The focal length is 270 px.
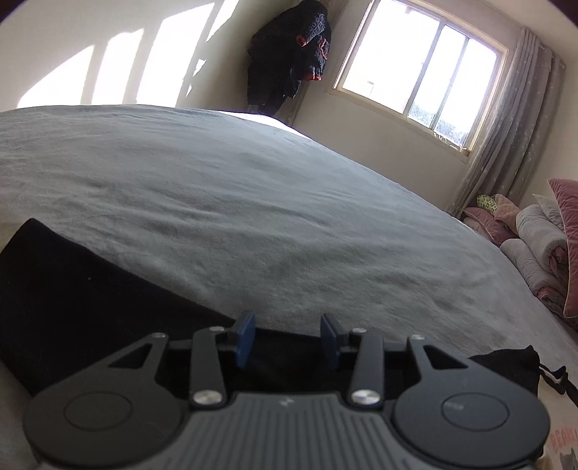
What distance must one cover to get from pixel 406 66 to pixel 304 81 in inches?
38.59

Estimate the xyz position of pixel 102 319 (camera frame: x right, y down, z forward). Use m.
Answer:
(-0.095, 0.033, 0.114)

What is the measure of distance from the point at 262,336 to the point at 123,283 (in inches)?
3.41

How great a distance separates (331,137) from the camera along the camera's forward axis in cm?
225.4

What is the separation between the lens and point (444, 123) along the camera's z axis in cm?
200.2

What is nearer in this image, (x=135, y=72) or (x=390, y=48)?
(x=135, y=72)

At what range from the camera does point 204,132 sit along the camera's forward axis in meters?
0.587

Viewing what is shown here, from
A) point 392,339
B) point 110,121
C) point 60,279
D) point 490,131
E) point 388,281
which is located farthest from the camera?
point 490,131

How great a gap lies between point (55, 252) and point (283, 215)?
243mm

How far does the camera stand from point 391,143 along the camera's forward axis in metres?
2.113

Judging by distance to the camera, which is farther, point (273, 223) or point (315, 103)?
point (315, 103)

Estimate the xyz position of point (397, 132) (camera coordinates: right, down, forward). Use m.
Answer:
(0.971, -1.077, 2.063)

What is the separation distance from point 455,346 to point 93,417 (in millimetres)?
283

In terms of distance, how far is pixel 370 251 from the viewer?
32.9cm

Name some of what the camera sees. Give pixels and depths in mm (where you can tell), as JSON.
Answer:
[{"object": "window", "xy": [415, 72]}, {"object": "black garment", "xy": [90, 297], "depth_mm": 118}]

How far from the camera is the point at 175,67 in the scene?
1.273 meters

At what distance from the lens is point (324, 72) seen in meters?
2.030

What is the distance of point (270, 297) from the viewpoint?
186mm
